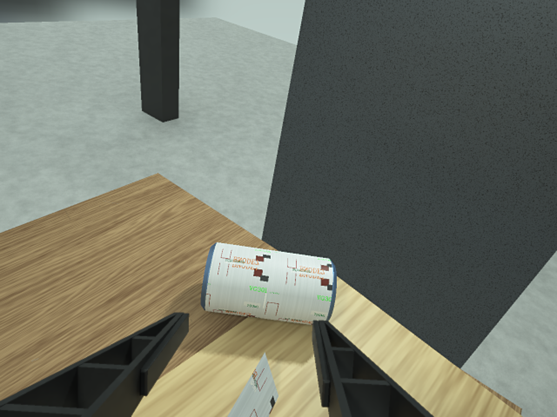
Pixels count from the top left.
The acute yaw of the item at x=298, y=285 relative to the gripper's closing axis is 1 degree.
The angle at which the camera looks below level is 35 degrees.
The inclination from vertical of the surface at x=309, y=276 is 68 degrees.
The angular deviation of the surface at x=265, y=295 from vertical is 28 degrees.
